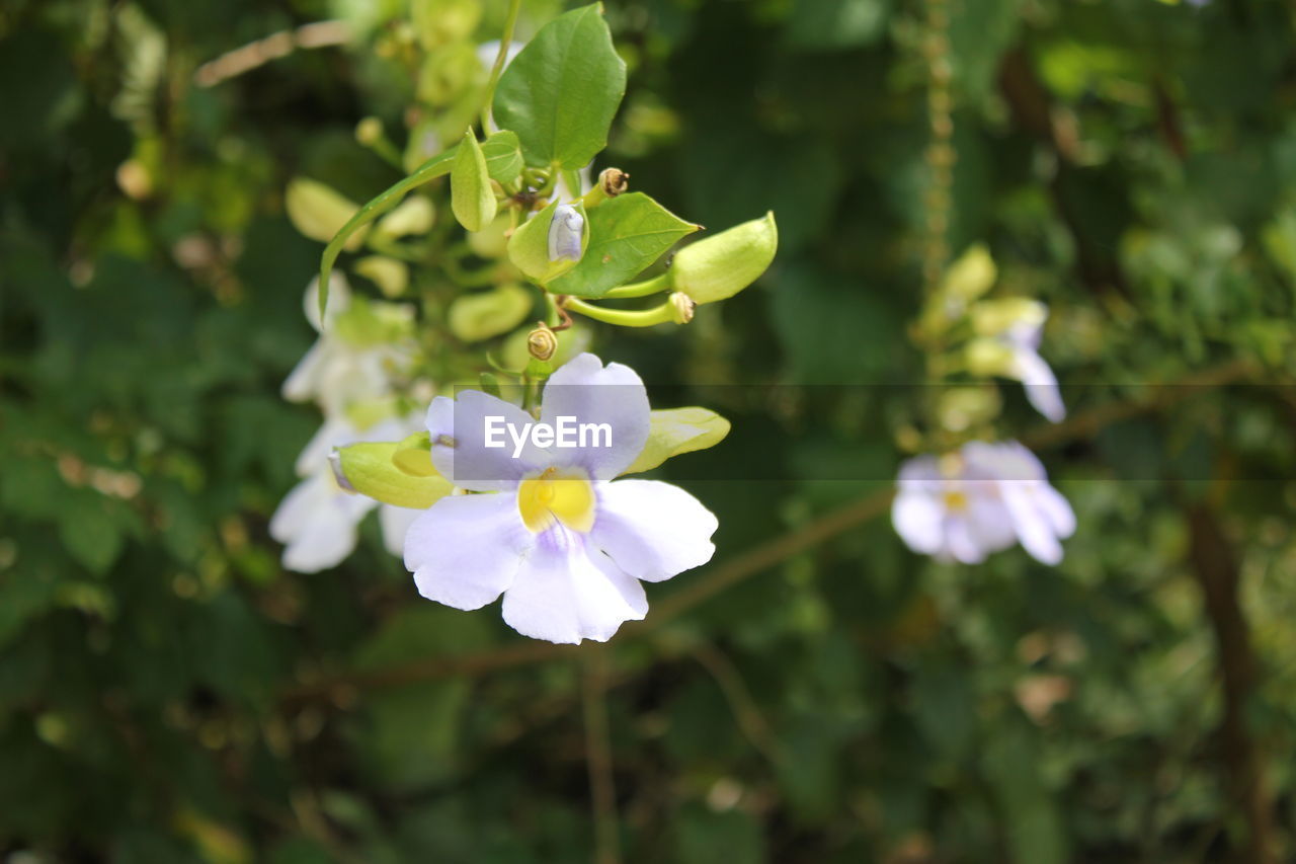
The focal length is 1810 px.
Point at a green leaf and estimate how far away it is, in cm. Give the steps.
Pixel: (376, 212)
Edges: (320, 271), (458, 148)
Size in the image = sqrt((458 - 320)**2 + (271 - 148)**2) = 185 px
Physical size ~ 4.3 cm
Distance from the camera = focal length * physical size / size in the image = 1810 * 4.3 / 185 = 42.1 cm
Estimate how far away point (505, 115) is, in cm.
44.8
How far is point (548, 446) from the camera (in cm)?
43.6
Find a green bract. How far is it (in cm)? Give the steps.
Pixel: (621, 244)
Edges: (554, 292), (666, 209)
Size in the image = sqrt((666 - 554)**2 + (292 - 209)**2) = 139 px
Physical size ~ 3.3 cm
Distance from the camera = focal length * physical size / size in the image = 1810 * 3.3 / 139 = 43.0 cm
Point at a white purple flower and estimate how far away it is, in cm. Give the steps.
Pixel: (555, 509)
Edges: (415, 521), (711, 513)
Size in the image = sqrt((711 - 415)**2 + (521 - 513)**2) = 296 px
Physical size ~ 7.0 cm
Distance from the camera = focal length * physical size / size in the image = 1810 * 7.0 / 296 = 42.8 cm
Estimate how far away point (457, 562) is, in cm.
41.7
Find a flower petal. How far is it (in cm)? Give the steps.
Pixel: (572, 593)
Edges: (504, 592), (647, 600)
Size in the image = sqrt((647 - 504)**2 + (600 - 592)**2) = 143 px
Physical size ~ 3.3 cm
Distance from the camera = focal length * physical size / size in the image = 1810 * 3.3 / 143 = 41.8 cm
